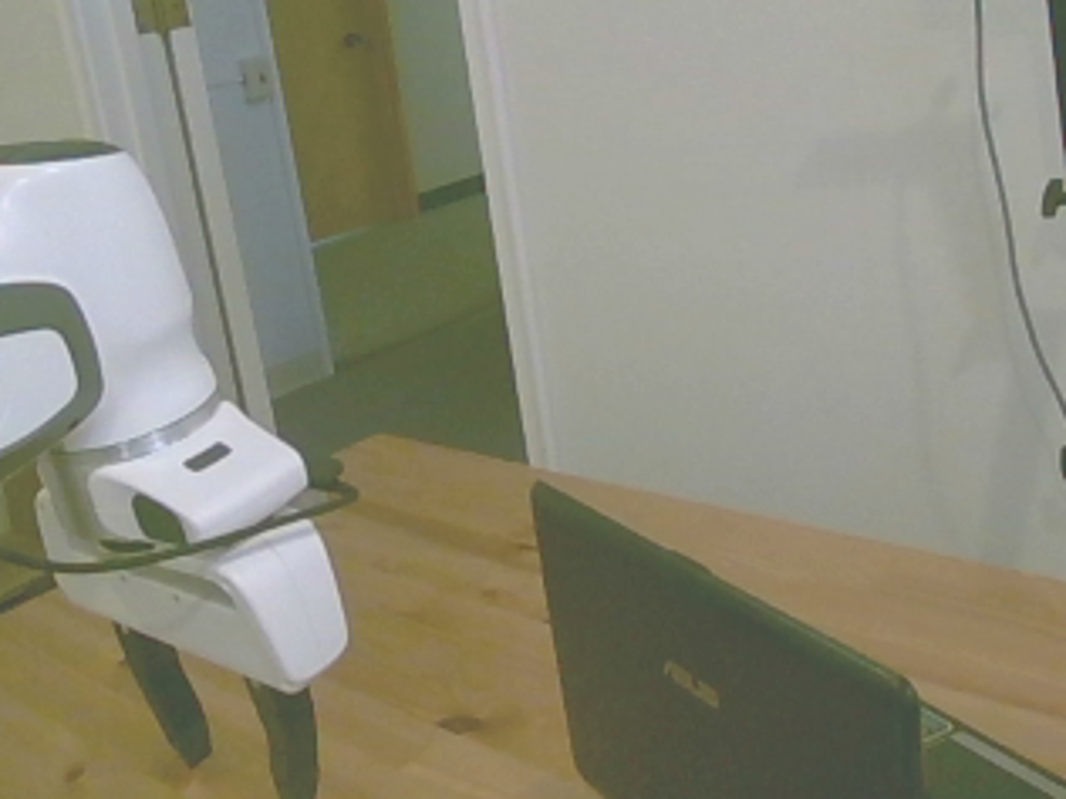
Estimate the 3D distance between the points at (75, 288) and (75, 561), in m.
0.198
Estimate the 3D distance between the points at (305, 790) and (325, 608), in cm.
12.7
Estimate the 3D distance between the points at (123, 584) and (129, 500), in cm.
9.8
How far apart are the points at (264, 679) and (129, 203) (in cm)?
23.2
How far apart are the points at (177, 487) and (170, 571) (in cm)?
7.4
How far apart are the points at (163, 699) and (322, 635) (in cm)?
15.7
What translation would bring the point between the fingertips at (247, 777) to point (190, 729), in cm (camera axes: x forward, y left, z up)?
1.8, 3.6, 1.9
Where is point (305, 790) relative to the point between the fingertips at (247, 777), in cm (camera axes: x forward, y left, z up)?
-3.2, -3.7, 0.5
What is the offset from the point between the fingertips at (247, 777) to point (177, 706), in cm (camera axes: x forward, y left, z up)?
1.0, 4.0, 3.4
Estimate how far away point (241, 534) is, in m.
0.591
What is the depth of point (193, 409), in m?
0.612
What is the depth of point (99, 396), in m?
0.565
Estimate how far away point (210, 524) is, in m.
0.571
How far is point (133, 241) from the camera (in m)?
0.582
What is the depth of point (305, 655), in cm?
59.8
